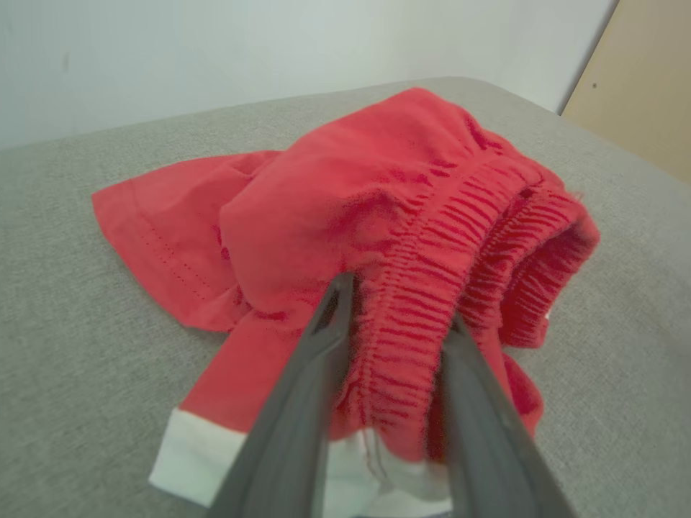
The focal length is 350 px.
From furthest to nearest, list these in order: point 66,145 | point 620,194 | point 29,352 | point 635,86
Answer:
point 635,86, point 620,194, point 66,145, point 29,352

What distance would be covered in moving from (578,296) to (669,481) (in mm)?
99

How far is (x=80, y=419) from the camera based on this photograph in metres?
0.12

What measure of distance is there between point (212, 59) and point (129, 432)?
453 mm

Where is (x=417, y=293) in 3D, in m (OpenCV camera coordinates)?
(0.017, 0.008, 0.081)

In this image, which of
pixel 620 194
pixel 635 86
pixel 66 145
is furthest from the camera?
pixel 635 86

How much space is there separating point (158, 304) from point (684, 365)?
27.7 cm

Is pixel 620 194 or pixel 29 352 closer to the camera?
pixel 29 352

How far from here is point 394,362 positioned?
78mm

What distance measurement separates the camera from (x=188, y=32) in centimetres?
40.7

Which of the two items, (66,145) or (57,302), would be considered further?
(66,145)

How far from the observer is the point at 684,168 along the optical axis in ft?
2.69

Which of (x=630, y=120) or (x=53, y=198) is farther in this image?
(x=630, y=120)

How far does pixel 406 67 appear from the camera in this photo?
0.64 meters

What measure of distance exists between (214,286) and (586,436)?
0.17 meters

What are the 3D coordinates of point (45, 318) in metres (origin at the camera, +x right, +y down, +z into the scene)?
(-0.124, 0.025, 0.150)

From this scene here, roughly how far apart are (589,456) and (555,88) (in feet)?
3.98

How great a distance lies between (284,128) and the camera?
30.0cm

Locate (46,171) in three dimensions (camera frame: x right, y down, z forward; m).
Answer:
(-0.196, -0.057, 0.234)

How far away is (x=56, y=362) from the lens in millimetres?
137

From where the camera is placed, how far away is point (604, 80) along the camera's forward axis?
37.25 inches

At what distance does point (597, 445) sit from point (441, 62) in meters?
0.73

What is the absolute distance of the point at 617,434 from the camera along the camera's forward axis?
14.7cm
